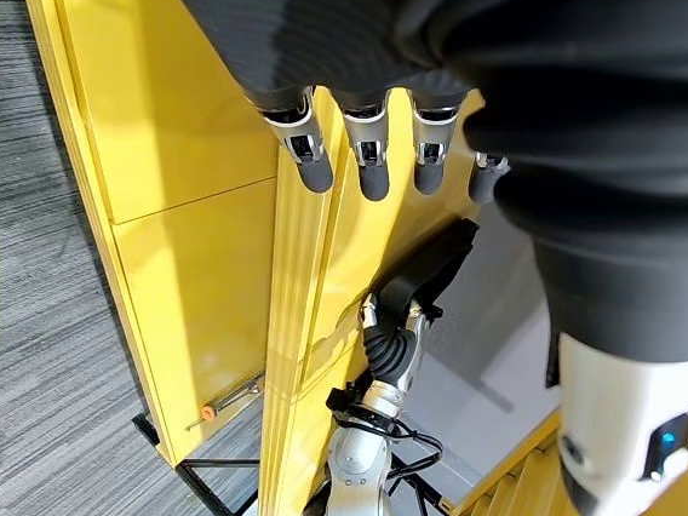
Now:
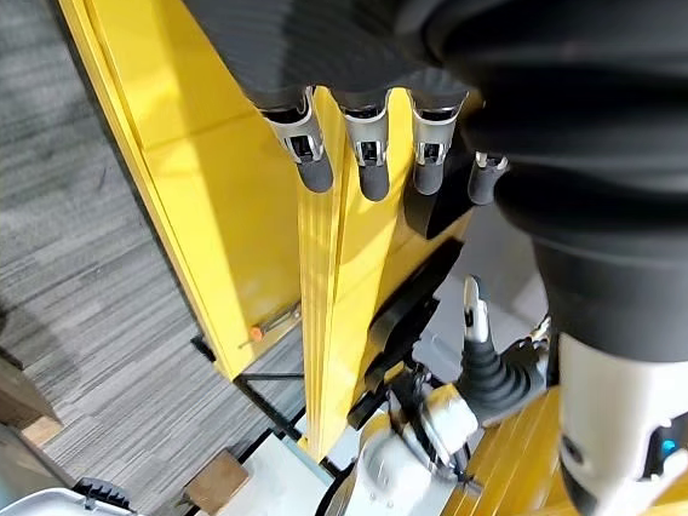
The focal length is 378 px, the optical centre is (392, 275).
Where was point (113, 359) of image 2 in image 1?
[41, 440]
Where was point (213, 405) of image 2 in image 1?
[150, 494]
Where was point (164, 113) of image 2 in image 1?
[140, 189]
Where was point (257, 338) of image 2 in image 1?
[208, 418]
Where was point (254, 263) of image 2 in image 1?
[216, 336]
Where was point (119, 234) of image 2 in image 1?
[71, 303]
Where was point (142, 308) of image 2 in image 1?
[83, 382]
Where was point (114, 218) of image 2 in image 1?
[69, 287]
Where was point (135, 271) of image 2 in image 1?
[82, 343]
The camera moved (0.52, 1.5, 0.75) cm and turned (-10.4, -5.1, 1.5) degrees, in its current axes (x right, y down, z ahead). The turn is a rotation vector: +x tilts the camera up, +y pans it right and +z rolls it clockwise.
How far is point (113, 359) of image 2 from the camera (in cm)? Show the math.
Match in image 1: (41, 440)
Lens distortion: small
Without the rotation = (41, 440) rotated by (10.4, 5.1, -1.5) degrees = (119, 363)
Parallax in x = 119 - 113 = 6 px, too small to triangulate
Depth by eye ≈ 95.8 cm
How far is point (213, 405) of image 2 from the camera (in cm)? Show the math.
Match in image 1: (150, 494)
Lens distortion: small
Without the rotation = (150, 494) rotated by (10.4, 5.1, -1.5) degrees = (216, 407)
Parallax in x = 216 - 213 = 3 px, too small to triangulate
Depth by eye ≈ 146.3 cm
